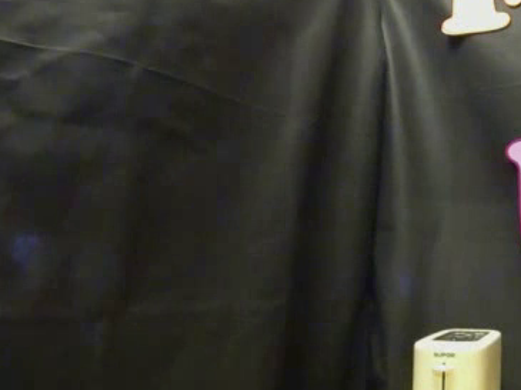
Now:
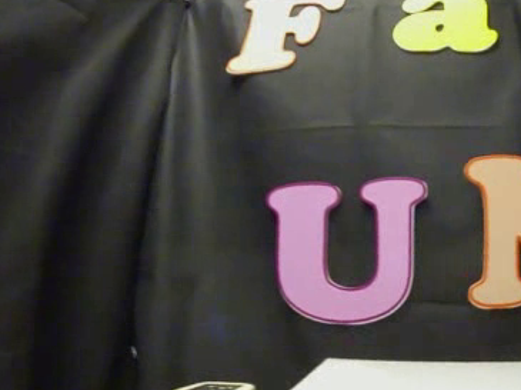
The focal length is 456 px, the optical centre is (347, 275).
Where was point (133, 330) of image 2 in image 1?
[374, 280]
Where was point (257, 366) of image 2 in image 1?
[497, 314]
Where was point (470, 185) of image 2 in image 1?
out of view
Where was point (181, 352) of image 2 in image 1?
[423, 300]
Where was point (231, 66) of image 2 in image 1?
[447, 27]
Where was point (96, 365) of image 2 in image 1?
[342, 315]
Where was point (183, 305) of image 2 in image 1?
[426, 257]
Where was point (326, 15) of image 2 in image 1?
out of view
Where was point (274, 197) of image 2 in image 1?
[514, 150]
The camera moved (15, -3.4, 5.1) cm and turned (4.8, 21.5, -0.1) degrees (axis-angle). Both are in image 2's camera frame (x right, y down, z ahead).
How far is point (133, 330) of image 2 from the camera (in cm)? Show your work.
Same point in image 1: (374, 280)
Lens distortion: too large to triangulate
Depth ≈ 90.8 cm
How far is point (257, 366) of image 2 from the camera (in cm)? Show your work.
Same point in image 1: (497, 314)
Lens distortion: too large to triangulate
Depth ≈ 88.1 cm
